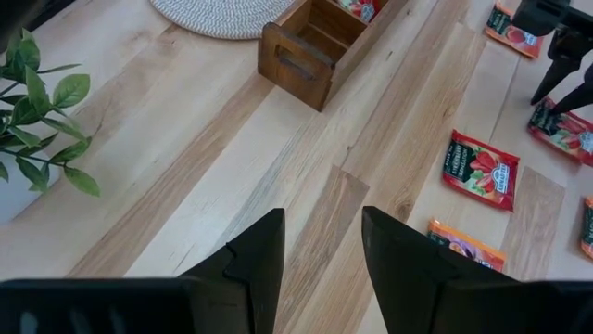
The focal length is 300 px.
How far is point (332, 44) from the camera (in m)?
0.324
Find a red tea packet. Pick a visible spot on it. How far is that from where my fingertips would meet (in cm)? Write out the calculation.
Where the fingertips would meet: pixel (326, 222), depth ≈ 11.0 cm
Red tea packet: pixel (480, 167), depth ≈ 29.9 cm
Ahead = object depth - fingertip depth = 29.9 - 11.0 = 18.9 cm
Right of the fingertips ≈ 17.3 cm
Down from the fingertips ≈ -2.1 cm
Total distance = √(ahead² + right² + down²) = √(18.9² + 17.3² + (-2.1)²) = 25.7 cm
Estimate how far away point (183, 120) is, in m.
0.279
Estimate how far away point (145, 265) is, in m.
0.231
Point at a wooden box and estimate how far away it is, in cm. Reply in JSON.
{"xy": [301, 42], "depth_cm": 24.9}
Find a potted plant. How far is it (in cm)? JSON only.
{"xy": [28, 109], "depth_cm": 18.0}
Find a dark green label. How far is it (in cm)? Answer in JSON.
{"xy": [498, 19], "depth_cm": 38.2}
